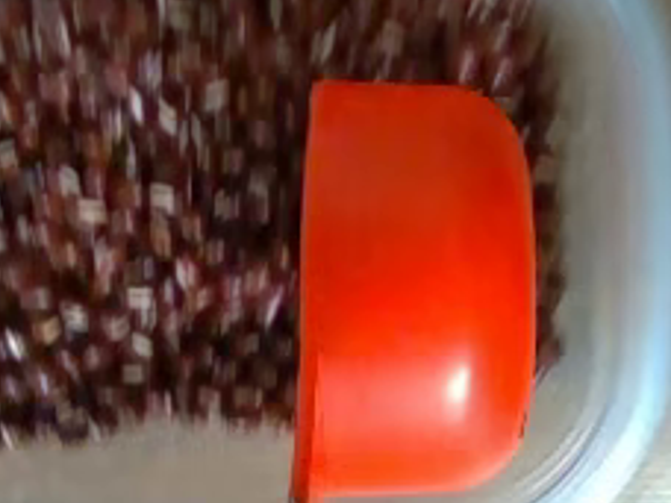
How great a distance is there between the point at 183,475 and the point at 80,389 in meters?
0.06

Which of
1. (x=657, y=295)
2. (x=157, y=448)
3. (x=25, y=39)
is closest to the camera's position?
(x=657, y=295)

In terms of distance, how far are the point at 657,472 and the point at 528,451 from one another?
82 mm

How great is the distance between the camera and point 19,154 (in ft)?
0.57

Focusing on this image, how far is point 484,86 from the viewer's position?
0.17 metres

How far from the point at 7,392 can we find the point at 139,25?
0.07 metres

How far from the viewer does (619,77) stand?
0.451ft

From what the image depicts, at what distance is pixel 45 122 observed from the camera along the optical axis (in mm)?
174

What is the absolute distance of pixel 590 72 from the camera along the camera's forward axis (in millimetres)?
146

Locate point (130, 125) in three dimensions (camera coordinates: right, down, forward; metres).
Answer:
(-0.037, -0.023, 0.173)

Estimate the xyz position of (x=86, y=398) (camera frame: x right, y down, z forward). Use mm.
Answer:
(-49, 29, 186)

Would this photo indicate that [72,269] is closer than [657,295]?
No

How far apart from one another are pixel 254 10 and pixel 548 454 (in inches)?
3.57

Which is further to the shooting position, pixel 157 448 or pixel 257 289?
pixel 157 448

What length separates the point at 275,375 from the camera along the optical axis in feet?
0.61

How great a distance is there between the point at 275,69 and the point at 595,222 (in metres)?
0.06

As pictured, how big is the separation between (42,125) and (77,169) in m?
0.01

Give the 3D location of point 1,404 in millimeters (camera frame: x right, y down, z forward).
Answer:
(-65, 30, 184)

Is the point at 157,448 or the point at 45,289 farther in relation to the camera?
the point at 157,448

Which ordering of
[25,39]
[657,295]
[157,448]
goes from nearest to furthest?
1. [657,295]
2. [25,39]
3. [157,448]

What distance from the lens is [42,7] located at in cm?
16.8

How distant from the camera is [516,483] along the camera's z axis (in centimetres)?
16.1

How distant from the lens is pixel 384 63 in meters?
0.17
